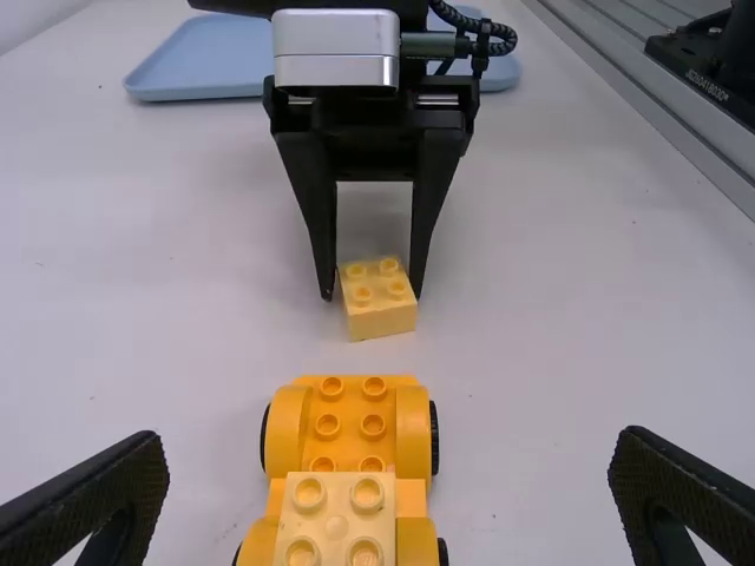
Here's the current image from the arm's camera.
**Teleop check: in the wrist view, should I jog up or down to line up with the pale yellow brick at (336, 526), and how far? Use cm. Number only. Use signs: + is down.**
3.9

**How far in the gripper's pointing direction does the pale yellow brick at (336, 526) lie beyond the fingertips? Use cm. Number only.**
1.2

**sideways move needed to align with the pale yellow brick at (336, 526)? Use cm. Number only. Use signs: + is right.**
-1.4

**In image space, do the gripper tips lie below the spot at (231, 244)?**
yes

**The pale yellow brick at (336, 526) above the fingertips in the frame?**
no

